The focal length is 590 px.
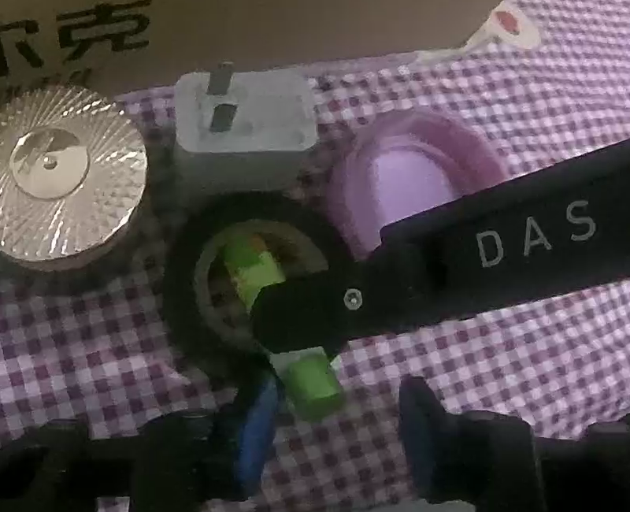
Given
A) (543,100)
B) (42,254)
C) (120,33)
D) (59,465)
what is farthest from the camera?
(543,100)

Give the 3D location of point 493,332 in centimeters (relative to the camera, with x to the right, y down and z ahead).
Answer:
(6.6, 2.9, 21.3)

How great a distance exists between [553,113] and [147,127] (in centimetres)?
18.3

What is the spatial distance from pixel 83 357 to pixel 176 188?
64mm

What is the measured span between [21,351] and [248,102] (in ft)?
0.337

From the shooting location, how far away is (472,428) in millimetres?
103

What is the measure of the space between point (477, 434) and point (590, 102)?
231 millimetres

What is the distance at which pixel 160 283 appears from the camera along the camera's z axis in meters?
0.186

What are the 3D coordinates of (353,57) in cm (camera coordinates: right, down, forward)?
(1.6, -8.2, 23.7)

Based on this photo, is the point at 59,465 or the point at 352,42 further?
the point at 352,42

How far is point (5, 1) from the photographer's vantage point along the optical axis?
0.135 meters

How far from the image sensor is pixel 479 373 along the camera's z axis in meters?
0.207

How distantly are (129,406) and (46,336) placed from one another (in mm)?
34

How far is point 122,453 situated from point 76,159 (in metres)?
0.089

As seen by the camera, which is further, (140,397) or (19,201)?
(140,397)

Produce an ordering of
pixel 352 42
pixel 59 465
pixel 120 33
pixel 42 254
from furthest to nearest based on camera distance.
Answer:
pixel 352 42 → pixel 120 33 → pixel 42 254 → pixel 59 465

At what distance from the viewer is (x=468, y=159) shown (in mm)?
223

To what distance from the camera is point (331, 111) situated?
227 mm

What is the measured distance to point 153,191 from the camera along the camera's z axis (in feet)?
0.642

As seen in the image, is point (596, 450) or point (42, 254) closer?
point (596, 450)

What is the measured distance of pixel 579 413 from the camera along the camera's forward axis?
21.2 centimetres

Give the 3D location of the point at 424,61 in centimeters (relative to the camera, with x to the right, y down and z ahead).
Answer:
(4.8, -8.6, 24.9)

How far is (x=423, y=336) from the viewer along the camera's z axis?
20.6 centimetres
